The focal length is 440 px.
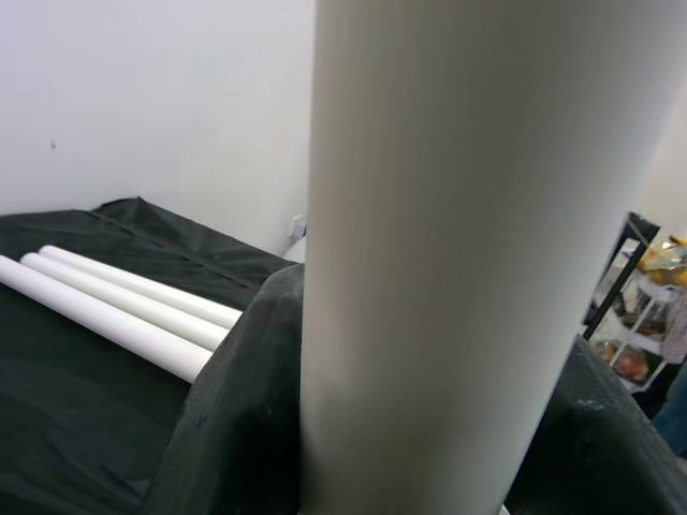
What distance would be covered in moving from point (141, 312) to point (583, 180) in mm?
478

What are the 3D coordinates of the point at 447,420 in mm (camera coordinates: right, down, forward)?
(14, 25, 62)

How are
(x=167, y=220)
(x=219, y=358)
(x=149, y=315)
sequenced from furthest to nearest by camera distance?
(x=167, y=220) → (x=149, y=315) → (x=219, y=358)

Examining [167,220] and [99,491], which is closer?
[99,491]

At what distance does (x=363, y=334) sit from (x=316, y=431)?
15 millimetres

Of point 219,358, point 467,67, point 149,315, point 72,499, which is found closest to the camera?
point 467,67

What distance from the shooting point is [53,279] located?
18.27 inches

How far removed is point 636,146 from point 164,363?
0.44 metres

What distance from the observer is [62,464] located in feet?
0.99

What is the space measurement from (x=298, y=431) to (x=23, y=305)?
0.50 meters

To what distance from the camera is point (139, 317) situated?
17.74 inches

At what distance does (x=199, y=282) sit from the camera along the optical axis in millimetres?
575

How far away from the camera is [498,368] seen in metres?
0.06

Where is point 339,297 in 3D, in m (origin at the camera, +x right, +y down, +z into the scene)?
(-0.001, 0.006, 0.061)

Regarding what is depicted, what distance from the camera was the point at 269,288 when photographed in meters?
0.08

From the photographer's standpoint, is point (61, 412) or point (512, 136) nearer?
point (512, 136)

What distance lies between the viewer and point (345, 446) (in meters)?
0.06

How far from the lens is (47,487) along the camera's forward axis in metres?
0.29

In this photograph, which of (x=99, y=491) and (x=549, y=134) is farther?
(x=99, y=491)

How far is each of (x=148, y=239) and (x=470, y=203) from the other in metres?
0.66

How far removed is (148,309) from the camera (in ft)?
1.49

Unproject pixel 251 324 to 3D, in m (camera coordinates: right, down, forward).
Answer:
(-0.016, 0.012, 0.069)
